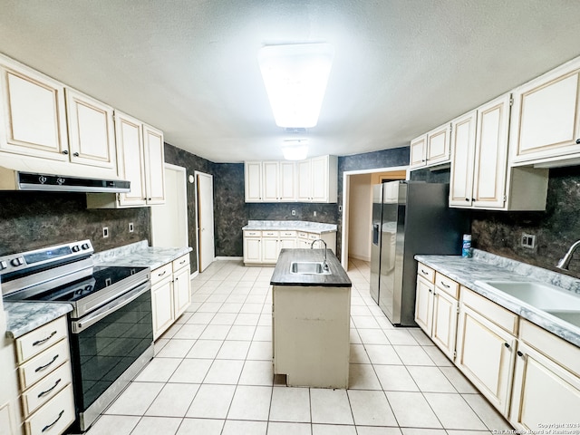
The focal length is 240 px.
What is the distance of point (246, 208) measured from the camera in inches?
221

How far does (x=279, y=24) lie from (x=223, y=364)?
2544 mm

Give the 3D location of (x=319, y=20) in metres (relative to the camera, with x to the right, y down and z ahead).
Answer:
(0.14, -0.93, 1.12)

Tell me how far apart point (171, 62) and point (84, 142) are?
112 centimetres

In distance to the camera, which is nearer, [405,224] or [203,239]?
[405,224]

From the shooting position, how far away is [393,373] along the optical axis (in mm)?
2047

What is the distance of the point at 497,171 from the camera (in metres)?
1.94

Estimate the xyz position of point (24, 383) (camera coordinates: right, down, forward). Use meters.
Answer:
(-1.38, 0.87, 1.24)

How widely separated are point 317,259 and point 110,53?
228cm

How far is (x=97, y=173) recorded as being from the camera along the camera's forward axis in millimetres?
2059

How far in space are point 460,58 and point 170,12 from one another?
1.58m

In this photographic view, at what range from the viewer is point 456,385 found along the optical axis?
6.31 feet

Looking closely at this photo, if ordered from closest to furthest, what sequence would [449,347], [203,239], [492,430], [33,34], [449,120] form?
[33,34]
[492,430]
[449,347]
[449,120]
[203,239]

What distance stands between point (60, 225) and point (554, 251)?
3.93m

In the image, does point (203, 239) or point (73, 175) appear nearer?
point (73, 175)

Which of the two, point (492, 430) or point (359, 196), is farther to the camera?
point (359, 196)

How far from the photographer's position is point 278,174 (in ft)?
17.2

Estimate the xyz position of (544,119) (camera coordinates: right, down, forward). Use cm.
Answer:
(169, -66, 158)

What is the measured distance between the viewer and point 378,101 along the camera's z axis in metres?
2.03

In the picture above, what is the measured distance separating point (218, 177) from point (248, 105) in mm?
3662

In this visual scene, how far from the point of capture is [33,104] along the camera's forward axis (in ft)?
5.11

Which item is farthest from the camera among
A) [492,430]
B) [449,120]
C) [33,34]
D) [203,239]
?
[203,239]

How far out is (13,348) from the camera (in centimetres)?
120
